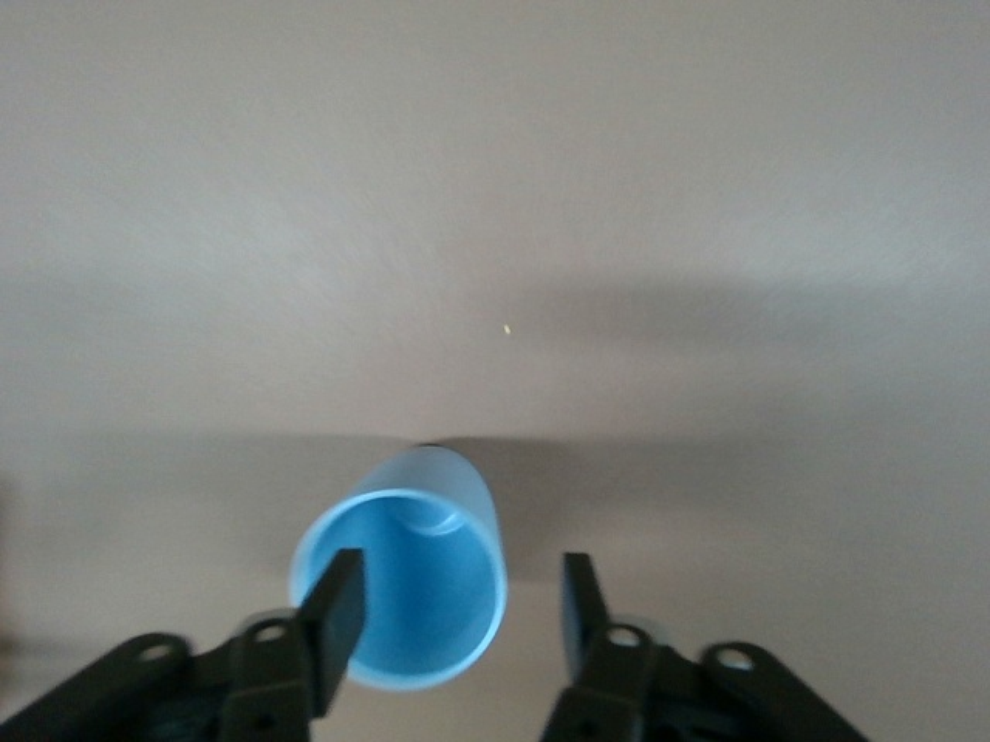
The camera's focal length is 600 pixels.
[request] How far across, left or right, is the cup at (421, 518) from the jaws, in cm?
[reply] Roughly 3 cm left.
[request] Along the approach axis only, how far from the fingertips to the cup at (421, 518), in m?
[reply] Approx. 0.15 m.
